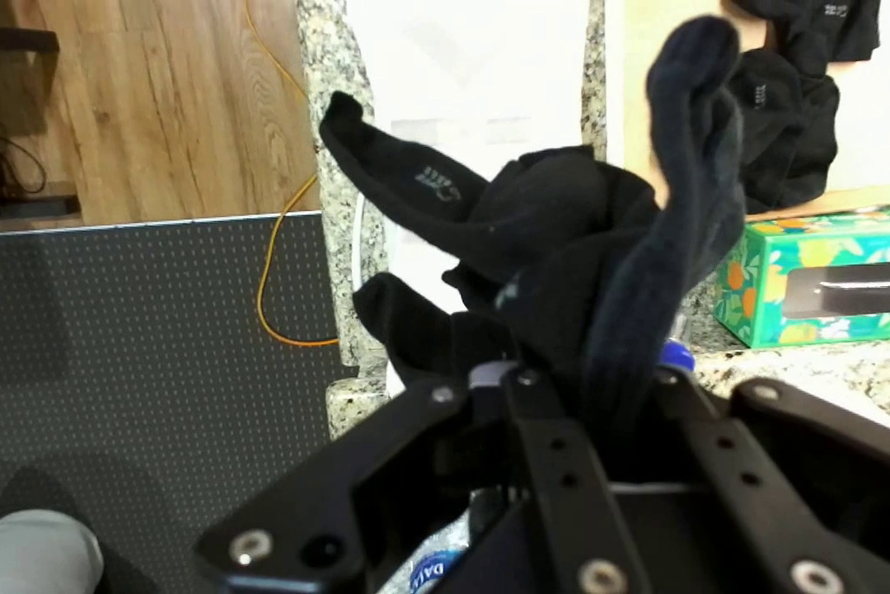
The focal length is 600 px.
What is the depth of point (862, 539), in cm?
11.0
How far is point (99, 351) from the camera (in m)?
1.602
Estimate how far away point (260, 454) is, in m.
1.730
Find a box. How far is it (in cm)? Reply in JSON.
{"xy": [861, 275], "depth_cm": 60.2}
